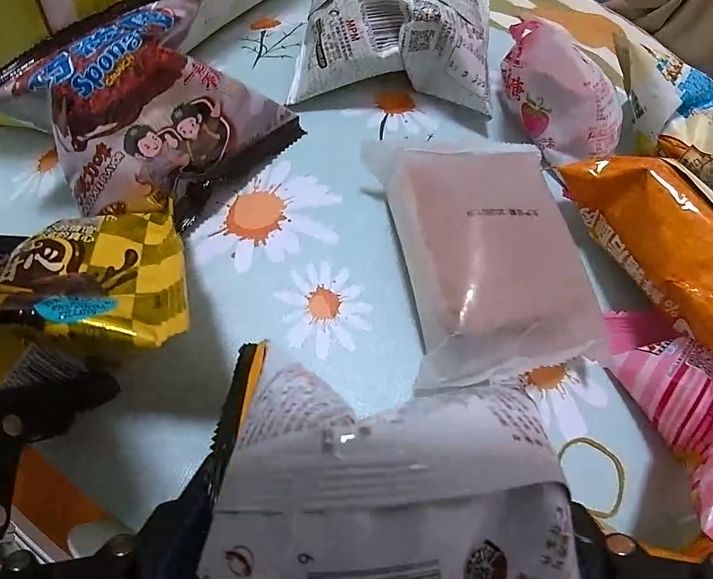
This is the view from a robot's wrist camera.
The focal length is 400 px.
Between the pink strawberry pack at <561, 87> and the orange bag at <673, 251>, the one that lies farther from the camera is the pink strawberry pack.
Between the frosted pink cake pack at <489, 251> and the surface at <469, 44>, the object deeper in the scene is the surface at <469, 44>.
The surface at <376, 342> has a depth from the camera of 138 millimeters.
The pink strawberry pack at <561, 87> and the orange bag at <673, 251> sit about 90 millimeters from each other.
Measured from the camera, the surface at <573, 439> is 126 millimeters away.
